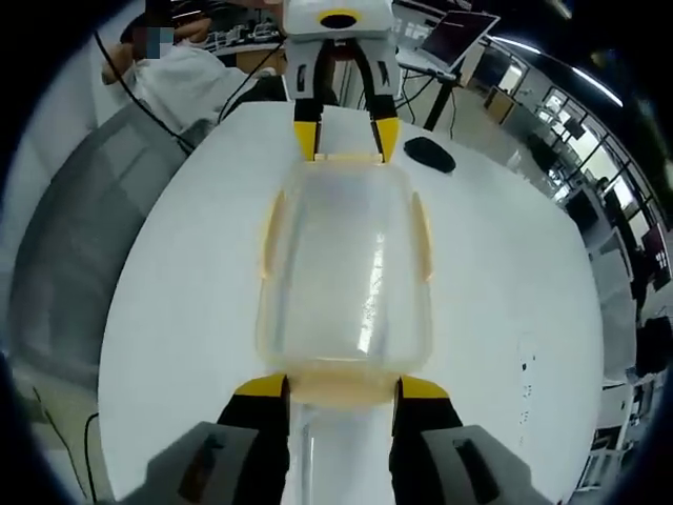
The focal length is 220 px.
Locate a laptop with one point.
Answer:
(457,32)

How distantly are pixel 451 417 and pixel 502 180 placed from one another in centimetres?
55.9

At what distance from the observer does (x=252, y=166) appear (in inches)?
11.53

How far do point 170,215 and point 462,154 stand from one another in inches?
22.87

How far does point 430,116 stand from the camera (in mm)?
585

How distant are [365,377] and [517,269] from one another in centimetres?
34.5

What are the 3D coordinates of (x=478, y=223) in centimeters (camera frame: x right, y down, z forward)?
(23.6, -7.4, 31.1)

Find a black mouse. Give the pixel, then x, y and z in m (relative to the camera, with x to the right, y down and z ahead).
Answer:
[429,154], at (0.167, -0.207, 0.340)

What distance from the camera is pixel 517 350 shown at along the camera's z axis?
22.6cm

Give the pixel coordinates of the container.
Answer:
[345, 263]

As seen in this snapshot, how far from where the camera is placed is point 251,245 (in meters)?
0.239

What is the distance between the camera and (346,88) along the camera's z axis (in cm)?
136.9

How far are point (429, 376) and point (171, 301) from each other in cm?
29.8

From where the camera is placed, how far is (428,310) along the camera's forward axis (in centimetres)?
23.2

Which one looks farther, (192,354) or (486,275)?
(486,275)

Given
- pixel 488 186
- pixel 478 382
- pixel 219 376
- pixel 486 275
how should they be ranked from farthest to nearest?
pixel 488 186 > pixel 486 275 > pixel 478 382 > pixel 219 376

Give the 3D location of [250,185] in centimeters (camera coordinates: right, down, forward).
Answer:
(-12.2, -11.5, 27.7)

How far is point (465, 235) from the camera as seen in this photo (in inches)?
11.53

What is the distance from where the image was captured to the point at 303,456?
0.509 ft
